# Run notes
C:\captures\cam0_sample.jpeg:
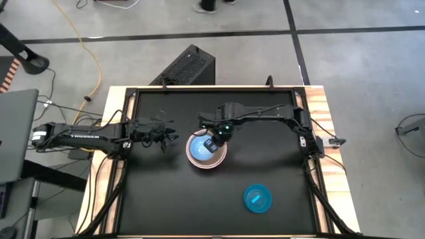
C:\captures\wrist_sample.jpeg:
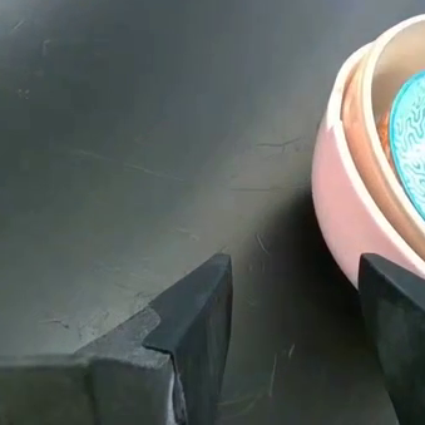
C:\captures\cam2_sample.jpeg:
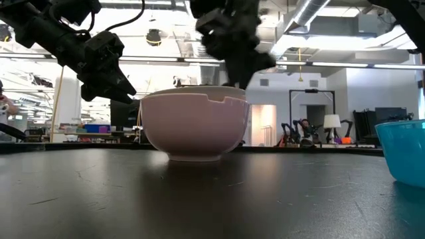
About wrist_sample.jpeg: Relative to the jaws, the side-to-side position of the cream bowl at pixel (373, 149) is 3.6 cm right.
